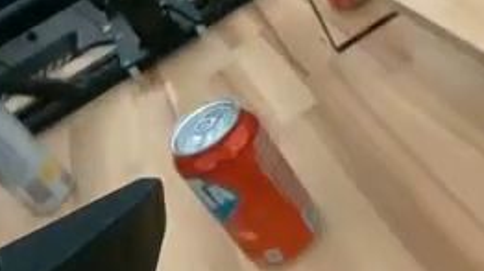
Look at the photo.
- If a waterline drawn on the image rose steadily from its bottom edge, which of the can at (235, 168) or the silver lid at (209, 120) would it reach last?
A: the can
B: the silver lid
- B: the silver lid
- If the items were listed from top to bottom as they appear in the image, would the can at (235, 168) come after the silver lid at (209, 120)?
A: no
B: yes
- B: yes
